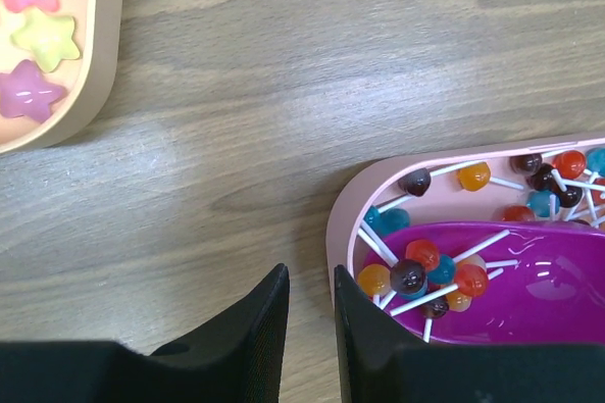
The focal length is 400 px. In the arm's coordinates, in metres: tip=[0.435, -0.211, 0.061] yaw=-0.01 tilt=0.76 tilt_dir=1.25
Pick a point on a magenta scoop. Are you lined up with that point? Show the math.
Magenta scoop: pixel (575, 288)
Where the gripper would land if lowered vertically: (288, 248)
Error right in the image: about 0.122 m
Error up in the image: about -0.017 m
Image right, in the arm's axes = (cos(yaw), sin(yaw)) = (cos(-0.01), sin(-0.01)) = (1.000, -0.010)
Image up, in the arm's axes = (-sin(yaw), cos(yaw)) = (0.010, 1.000)
Move = error right * image right + error up * image up = 0.122 * (1.000, -0.010) + (-0.017) * (0.010, 1.000) = (0.122, -0.018) m
New position = tip + move = (0.435, -0.211) + (0.122, -0.018) = (0.557, -0.229) m
Length of the move = sqrt(0.122^2 + (-0.018)^2) = 0.123 m
Lined up (within 0.02 m)? 0.123 >= 0.02, so no
